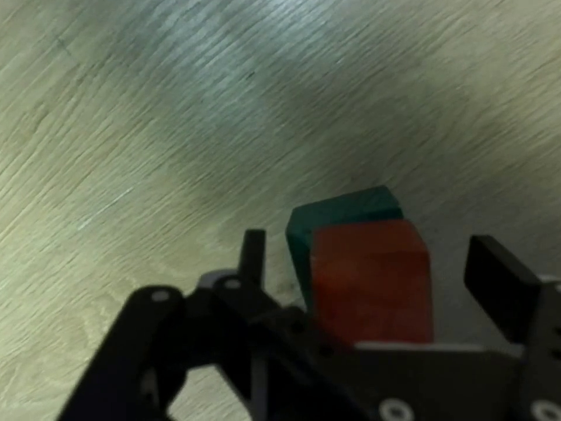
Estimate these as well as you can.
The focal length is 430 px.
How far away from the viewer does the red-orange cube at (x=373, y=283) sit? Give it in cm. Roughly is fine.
15 cm

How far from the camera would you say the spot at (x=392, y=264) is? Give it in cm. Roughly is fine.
15 cm

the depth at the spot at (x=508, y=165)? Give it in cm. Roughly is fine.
21 cm

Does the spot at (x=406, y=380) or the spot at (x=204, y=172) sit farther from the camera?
the spot at (x=204, y=172)

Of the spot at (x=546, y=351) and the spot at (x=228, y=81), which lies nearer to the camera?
the spot at (x=546, y=351)

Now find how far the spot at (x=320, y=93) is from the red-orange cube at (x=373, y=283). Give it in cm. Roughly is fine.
11 cm

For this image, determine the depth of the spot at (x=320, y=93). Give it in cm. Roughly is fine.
21 cm

